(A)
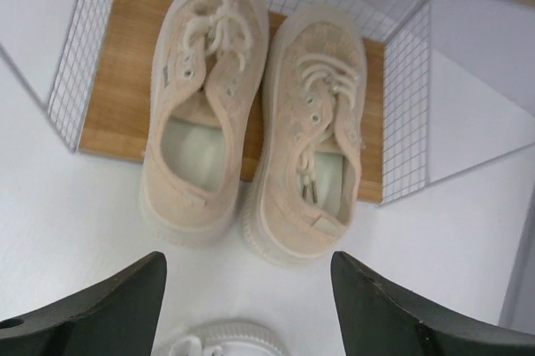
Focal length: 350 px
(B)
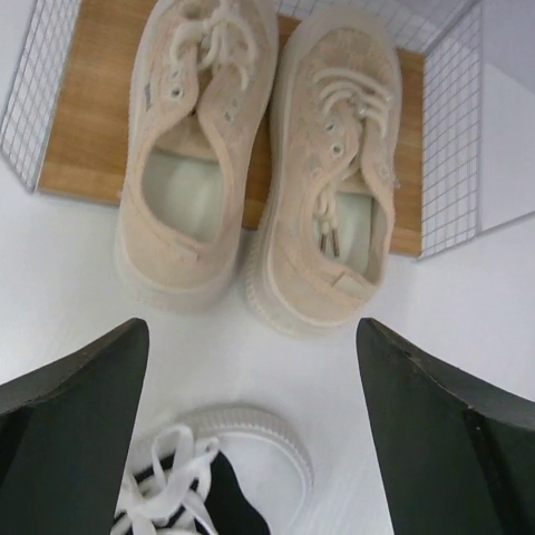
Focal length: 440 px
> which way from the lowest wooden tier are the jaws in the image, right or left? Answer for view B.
right
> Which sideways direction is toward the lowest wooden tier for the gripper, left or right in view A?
left
